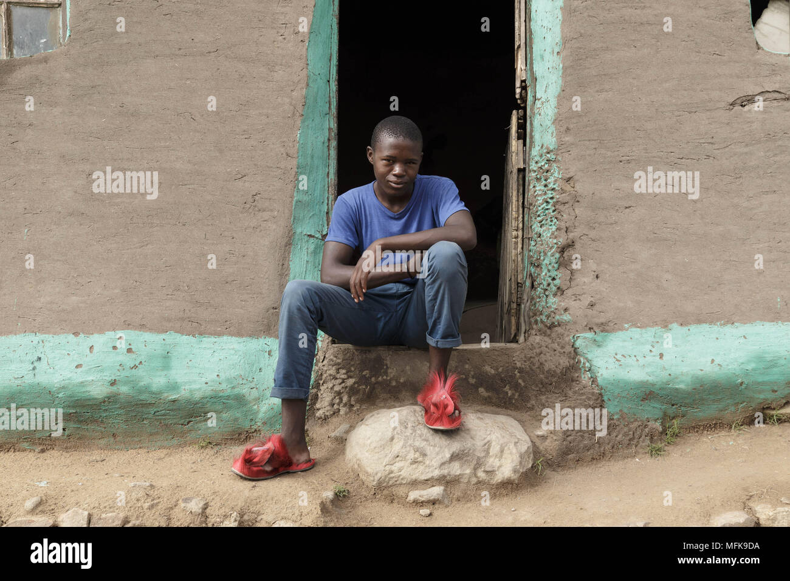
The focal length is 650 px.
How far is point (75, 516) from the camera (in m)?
2.430
